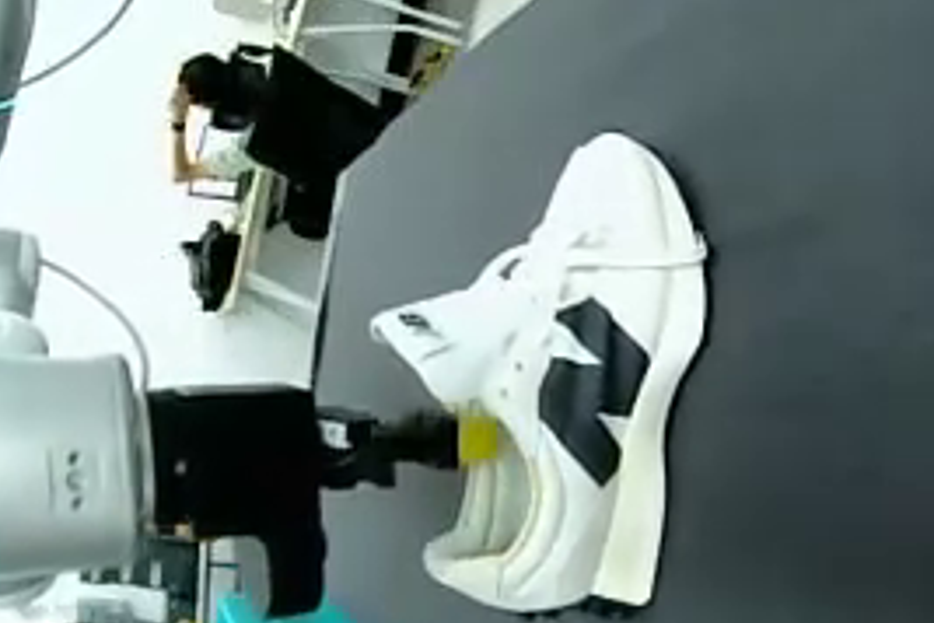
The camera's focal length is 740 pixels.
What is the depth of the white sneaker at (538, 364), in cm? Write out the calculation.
Real span: about 21.7 cm
Edge pixels: (538, 225), (538, 610)
Span in pixels = 610 - 225 = 385 px
Distance = focal length * real span / span in pixels = 740 * 21.7 / 385 = 41.7 cm
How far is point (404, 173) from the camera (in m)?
0.930
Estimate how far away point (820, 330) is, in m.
0.339
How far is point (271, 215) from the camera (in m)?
3.033
